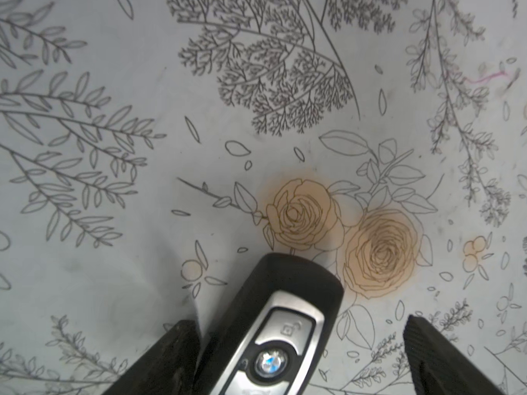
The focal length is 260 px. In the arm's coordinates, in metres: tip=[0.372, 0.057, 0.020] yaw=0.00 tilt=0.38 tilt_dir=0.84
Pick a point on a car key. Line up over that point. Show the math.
Car key: pixel (274, 349)
Spot straight below the gripper: (296, 329)
Error right in the image ≈ -0.010 m
Error up in the image ≈ 0.002 m
Image right, in the arm's axes = (cos(yaw), sin(yaw)) = (cos(0.00), sin(0.00)) = (1.000, 0.000)
Image up, in the arm's axes = (-sin(yaw), cos(yaw)) = (0.000, 1.000)
Move = error right × image right + error up × image up = -0.010 × (1.000, 0.000) + 0.002 × (0.000, 1.000) = (-0.010, 0.002) m
Goal = tip + move = (0.372, 0.057) + (-0.010, 0.002) = (0.362, 0.059) m
Distance to move = √((-0.010)² + 0.002²) = 0.010 m
Lined up already (within 0.02 m)? 0.010 < 0.02, so yes
